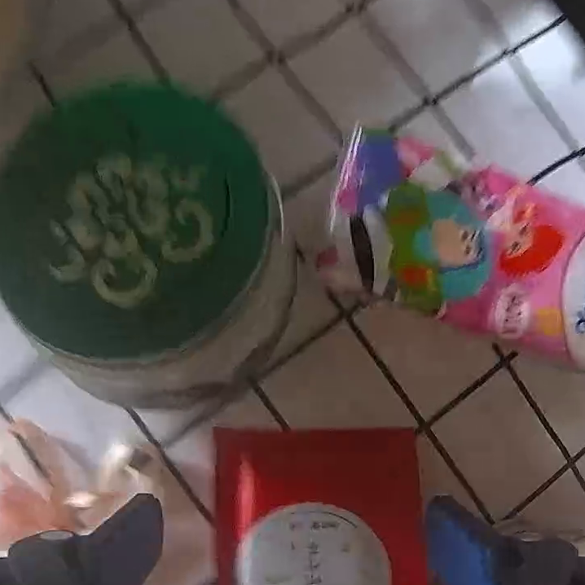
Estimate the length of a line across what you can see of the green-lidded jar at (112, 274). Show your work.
Actual span ≈ 6.3 cm
Edges: (37, 347), (252, 141)
Span in the image = sqrt((252 - 37)^2 + (347 - 141)^2) = 298 px
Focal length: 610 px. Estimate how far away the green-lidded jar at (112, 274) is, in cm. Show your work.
Depth = focal length * actual span / span in the image = 610 * 6.3 / 298 = 12.9 cm
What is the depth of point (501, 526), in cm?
20.0
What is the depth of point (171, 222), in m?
0.122
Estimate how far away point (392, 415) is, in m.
0.202
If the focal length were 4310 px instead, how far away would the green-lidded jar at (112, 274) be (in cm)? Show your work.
Depth = focal length * actual span / span in the image = 4310 * 6.3 / 298 = 91.1 cm
